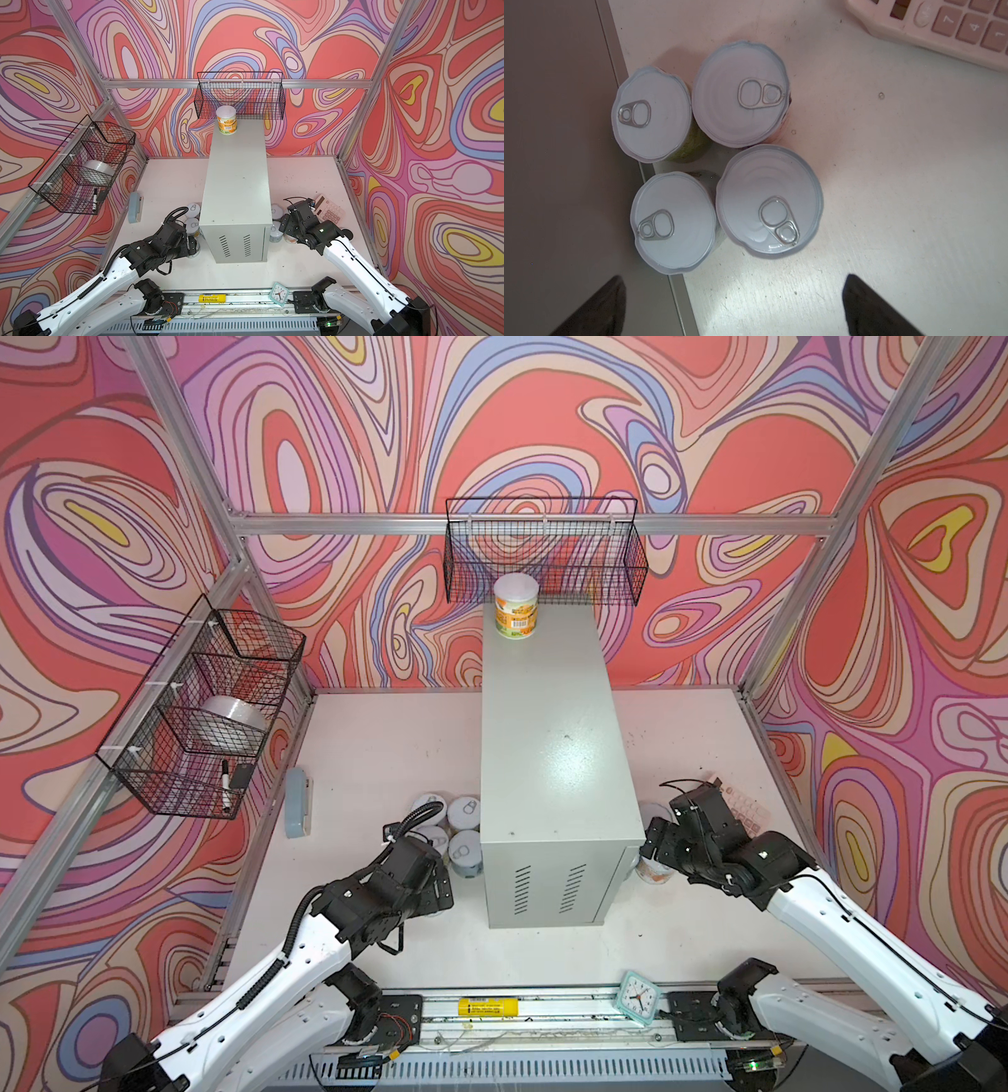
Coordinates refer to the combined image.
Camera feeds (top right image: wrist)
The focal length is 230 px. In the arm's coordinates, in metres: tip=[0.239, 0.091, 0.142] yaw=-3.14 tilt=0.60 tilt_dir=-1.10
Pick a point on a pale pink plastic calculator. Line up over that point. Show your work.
Pale pink plastic calculator: pixel (971, 3)
Going straight down, the gripper lands at: (758, 239)
Offset right in the picture ≈ 0.150 m
Offset up in the picture ≈ 0.158 m
Picture right, in the arm's axes = (cos(yaw), sin(yaw)) = (cos(-3.14), sin(-3.14)) = (-1.000, -0.002)
Picture up, in the arm's axes = (-sin(yaw), cos(yaw)) = (0.002, -1.000)
Move = offset right × picture right + offset up × picture up = 0.150 × (-1.000, -0.002) + 0.158 × (0.002, -1.000) = (-0.150, -0.158) m
Target = tip + move = (0.239, 0.091) + (-0.150, -0.158) = (0.089, -0.067) m
Distance to move = √((-0.150)² + (-0.158)²) = 0.218 m
Lined up before the move (within 0.02 m)? 0.218 ≥ 0.02, so no
